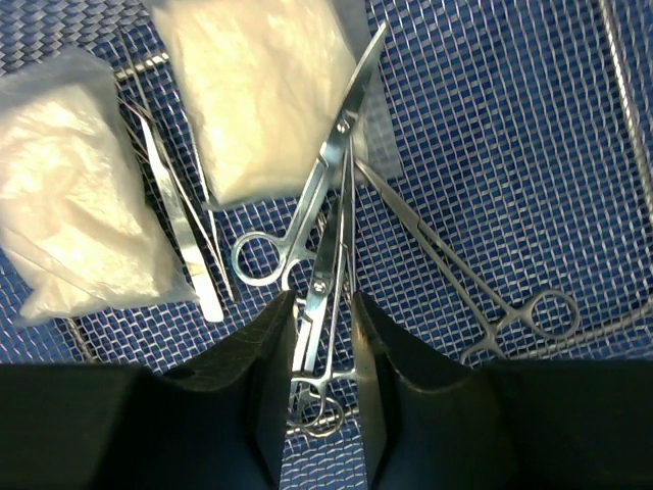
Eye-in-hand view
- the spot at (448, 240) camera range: 0.203 metres.
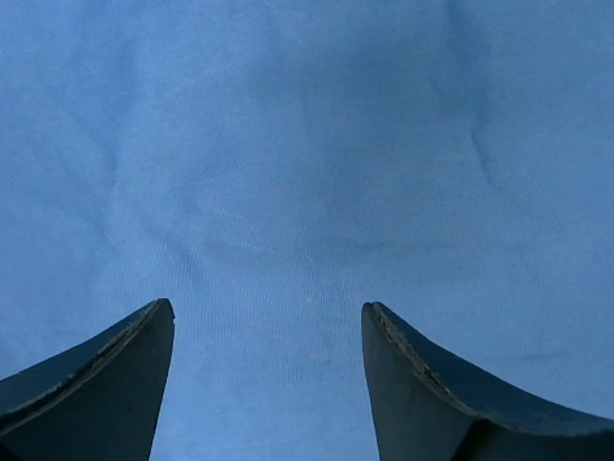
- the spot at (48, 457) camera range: 0.070 metres.
